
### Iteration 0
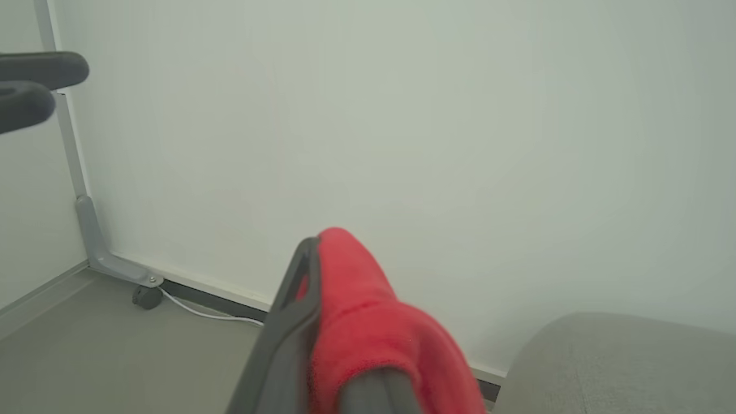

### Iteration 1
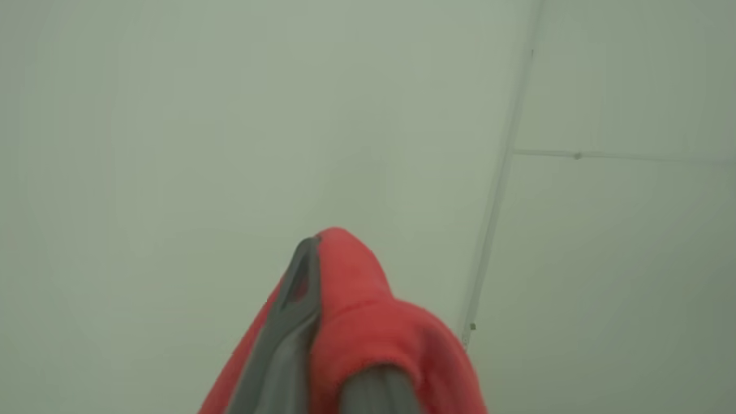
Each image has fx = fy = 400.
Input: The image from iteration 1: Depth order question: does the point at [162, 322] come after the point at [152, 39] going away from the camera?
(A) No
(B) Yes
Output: (B) Yes
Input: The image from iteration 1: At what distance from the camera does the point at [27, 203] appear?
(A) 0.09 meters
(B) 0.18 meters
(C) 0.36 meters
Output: (C) 0.36 meters

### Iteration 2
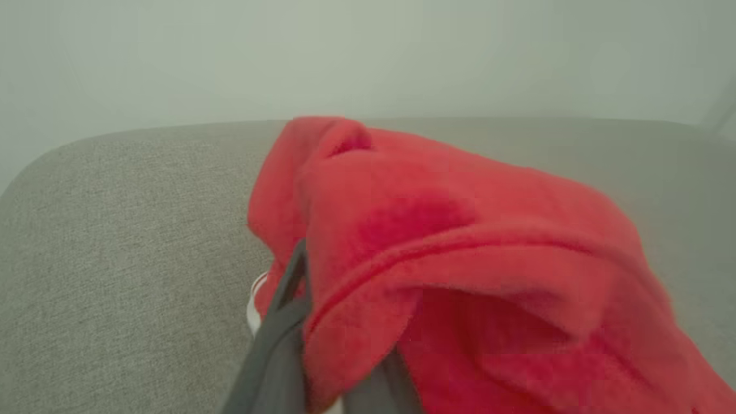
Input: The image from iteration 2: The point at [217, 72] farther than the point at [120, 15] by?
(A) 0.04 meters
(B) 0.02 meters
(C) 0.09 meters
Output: (C) 0.09 meters
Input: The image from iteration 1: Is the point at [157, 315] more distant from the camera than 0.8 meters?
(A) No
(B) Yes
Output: (A) No
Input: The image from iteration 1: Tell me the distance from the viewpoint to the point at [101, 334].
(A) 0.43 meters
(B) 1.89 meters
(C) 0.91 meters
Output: (A) 0.43 meters
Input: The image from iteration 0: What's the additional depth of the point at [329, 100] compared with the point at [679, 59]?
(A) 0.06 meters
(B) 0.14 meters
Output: (B) 0.14 meters
